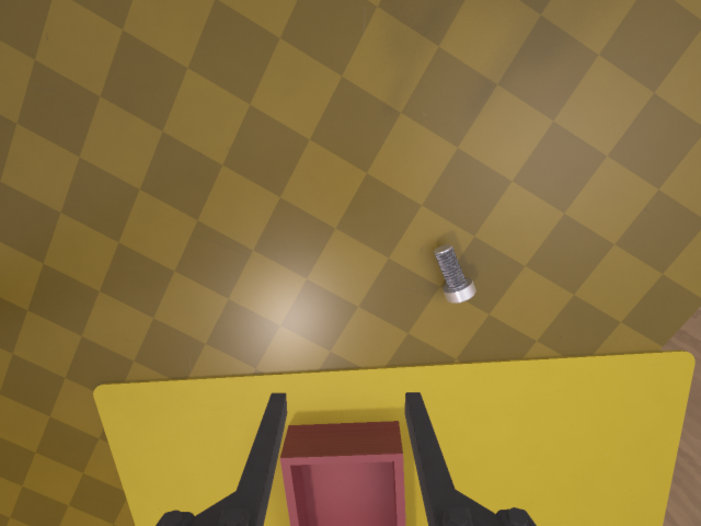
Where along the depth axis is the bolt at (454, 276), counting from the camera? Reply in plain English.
It's 12.2 in away.

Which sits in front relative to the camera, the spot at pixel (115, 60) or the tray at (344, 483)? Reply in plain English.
The spot at pixel (115, 60) is nearer.

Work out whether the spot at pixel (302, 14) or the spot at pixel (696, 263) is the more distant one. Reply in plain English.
The farther one is the spot at pixel (696, 263).

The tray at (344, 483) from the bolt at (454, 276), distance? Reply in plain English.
~9.6 in

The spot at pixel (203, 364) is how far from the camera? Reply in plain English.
14.3 in, roughly.

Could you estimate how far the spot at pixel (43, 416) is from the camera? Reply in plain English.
I'd say 15.2 in.

